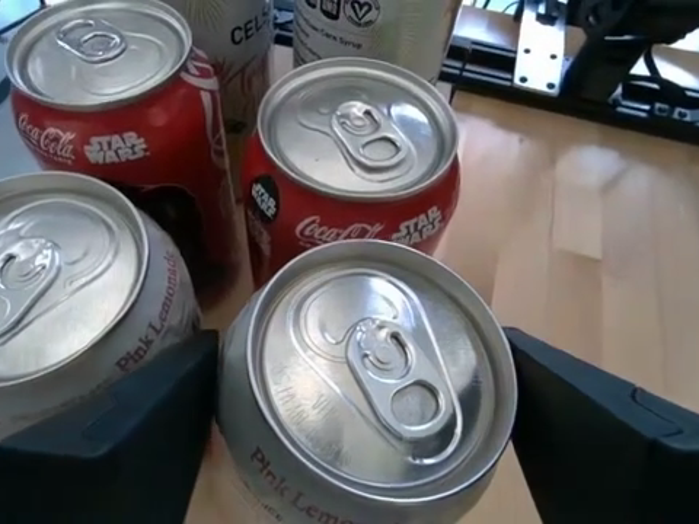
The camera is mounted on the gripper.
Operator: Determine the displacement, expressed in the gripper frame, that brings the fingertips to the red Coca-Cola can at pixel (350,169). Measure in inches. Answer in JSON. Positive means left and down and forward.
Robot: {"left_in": -0.1, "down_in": -1.5, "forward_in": 0.7}
